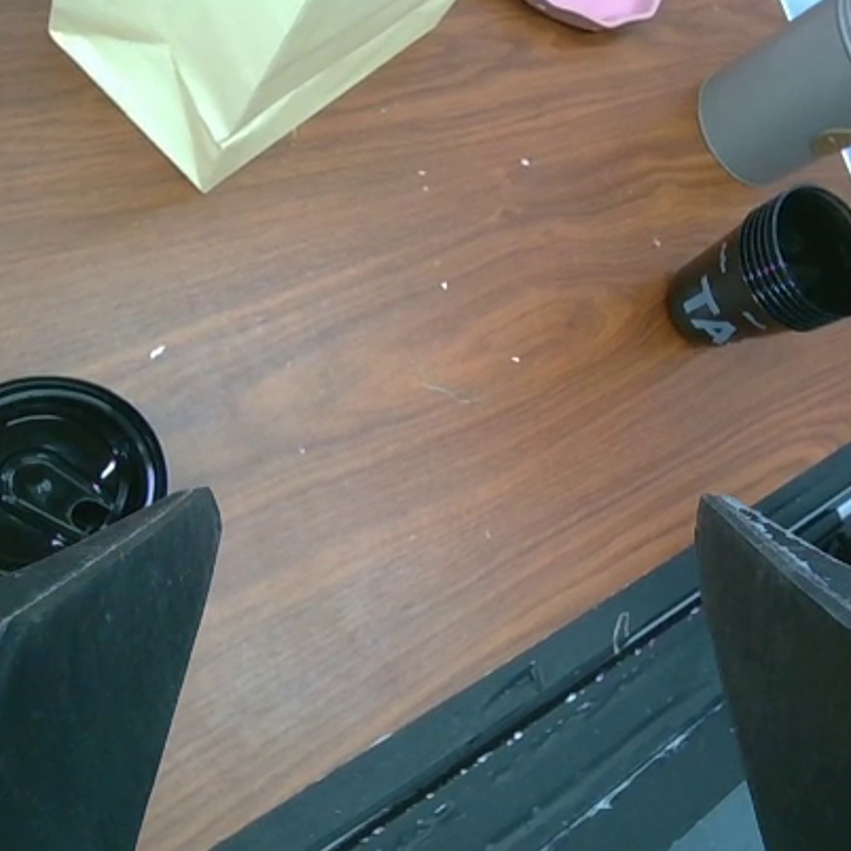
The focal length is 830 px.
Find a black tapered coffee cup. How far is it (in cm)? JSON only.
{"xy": [792, 269], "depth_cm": 52.5}
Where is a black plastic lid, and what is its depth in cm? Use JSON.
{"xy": [41, 460], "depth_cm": 33.4}
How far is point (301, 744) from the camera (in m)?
0.405
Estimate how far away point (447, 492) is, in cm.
47.8
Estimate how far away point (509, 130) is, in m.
0.563
